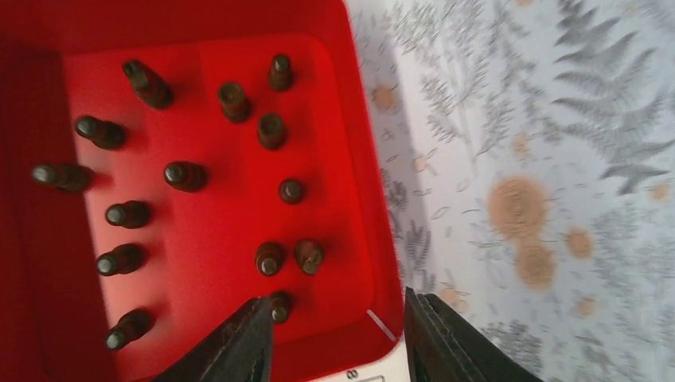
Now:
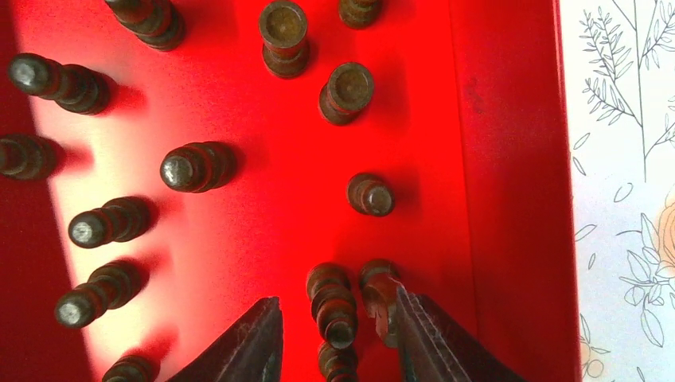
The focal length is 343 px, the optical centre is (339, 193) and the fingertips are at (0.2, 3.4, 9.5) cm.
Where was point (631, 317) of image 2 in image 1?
[480, 268]
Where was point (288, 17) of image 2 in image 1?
[233, 89]
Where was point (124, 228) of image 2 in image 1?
[136, 218]
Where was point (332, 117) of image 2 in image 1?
[267, 145]
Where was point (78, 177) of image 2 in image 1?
[103, 190]
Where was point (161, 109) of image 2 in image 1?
[158, 145]
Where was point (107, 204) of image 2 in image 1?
[126, 202]
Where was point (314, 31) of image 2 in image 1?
[253, 95]
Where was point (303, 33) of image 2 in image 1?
[241, 98]
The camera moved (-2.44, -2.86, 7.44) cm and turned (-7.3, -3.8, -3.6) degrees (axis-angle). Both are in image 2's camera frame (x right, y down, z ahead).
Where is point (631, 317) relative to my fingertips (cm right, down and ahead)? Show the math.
Same point in image 1: (480, 268)
Lens distortion: small
Without the rotation = (480, 268) rotated by (7.3, 3.8, 3.6) degrees = (500, 234)
Disparity in x = 500 - 631 = -131 px
Pixels from centre = 500 - 339 = 161 px
Depth = (focal length × move right - pixels from centre × move ahead) / disparity = (343 × (-2.44) - 161 × 7.44) / (-131) = (-836.92 - 1197.84) / (-131) = -2034.76 / (-131) = 15.5 cm
Right of the camera ≈ 13.4 cm
Down from the camera ≈ 5.7 cm
From the fingertips = (right, down, depth) - fingertips = (13.4, 5.7, 15.5) - (0.2, 3.4, 9.5) = (13.2, 2.3, 6.0) cm
If I closed now, would that point be between the fingertips? no
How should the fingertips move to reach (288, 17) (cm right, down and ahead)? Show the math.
Same point in image 1: (233, 89)
Lens distortion: small
Without the rotation = (233, 89) rotated by (7.3, 3.8, 3.6) degrees = (261, 35)
Disparity in x = 261 - 288 = -27 px
Pixels from centre = 261 - 339 = -78 px
Depth = (focal length × move right - pixels from centre × move ahead) / disparity = (343 × (-2.44) - (-78) × 7.44) / (-27) = (-836.92 - (-580.32)) / (-27) = -256.6 / (-27) = 9.5 cm
Right of the camera = (x - centre x) × depth / focal length = (288 - 339) × 9.5 / 343 = -1.4 cm
Down from the camera = (y - centre y) × depth / focal length = (17 - 193) × 9.5 / 343 = -4.9 cm
From the fingertips = (right, down, depth) - fingertips = (-1.4, -4.9, 9.5) - (0.2, 3.4, 9.5) = (-1.6, -8.3, 0.0) cm
If I closed now, would that point be between the fingertips? no
